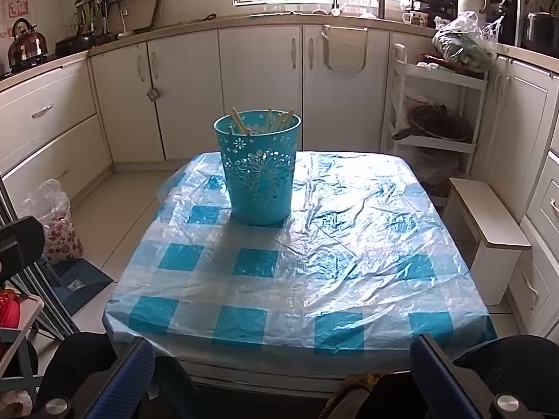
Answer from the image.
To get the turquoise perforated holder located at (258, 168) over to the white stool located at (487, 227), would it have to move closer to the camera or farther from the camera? farther
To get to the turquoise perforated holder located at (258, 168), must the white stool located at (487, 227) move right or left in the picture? left
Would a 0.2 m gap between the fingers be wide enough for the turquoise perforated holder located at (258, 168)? yep
